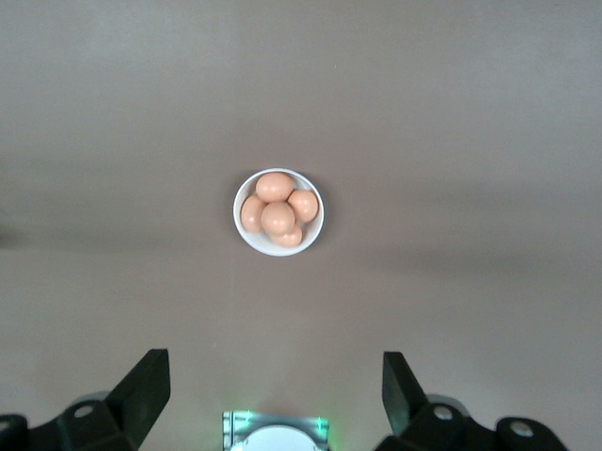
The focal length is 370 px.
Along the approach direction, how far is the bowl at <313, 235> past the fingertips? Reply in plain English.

Depth-wise, along the approach, the bowl at <313, 235> lies in front of the fingers by 13.0in.

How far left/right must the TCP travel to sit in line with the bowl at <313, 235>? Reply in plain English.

The arm's lateral step to align the jaws with the bowl at <313, 235> is 1.1in to the right.

